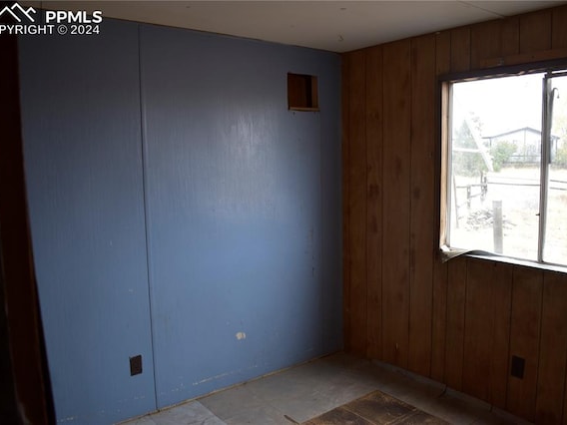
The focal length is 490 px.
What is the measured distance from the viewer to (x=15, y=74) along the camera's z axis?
3.80 feet

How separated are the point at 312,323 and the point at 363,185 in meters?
1.09

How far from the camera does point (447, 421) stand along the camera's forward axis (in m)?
2.76

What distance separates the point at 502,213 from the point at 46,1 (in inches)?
102

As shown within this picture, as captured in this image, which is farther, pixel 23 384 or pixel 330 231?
pixel 330 231

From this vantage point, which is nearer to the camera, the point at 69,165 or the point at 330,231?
the point at 69,165

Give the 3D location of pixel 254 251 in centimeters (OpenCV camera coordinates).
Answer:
(-20, 26, 327)

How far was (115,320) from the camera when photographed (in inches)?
108

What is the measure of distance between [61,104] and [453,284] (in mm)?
2433

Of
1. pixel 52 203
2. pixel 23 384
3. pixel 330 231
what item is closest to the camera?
pixel 23 384

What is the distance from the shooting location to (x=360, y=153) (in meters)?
3.49

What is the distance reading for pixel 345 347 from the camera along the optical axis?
149 inches

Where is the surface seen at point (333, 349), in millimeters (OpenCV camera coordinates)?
(388, 1055, 3757)

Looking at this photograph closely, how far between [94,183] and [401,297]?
6.79 ft

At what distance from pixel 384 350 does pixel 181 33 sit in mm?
2486

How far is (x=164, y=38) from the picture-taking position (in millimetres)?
2775

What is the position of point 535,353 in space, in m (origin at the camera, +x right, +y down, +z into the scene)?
(1.38, 0.77, 2.64)

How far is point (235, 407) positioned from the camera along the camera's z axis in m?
2.96

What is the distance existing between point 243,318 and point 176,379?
56 cm

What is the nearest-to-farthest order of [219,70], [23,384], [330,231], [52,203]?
1. [23,384]
2. [52,203]
3. [219,70]
4. [330,231]

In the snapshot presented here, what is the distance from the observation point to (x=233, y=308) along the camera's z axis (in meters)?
3.19

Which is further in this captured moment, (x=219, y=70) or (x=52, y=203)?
(x=219, y=70)

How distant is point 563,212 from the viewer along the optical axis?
2513 mm
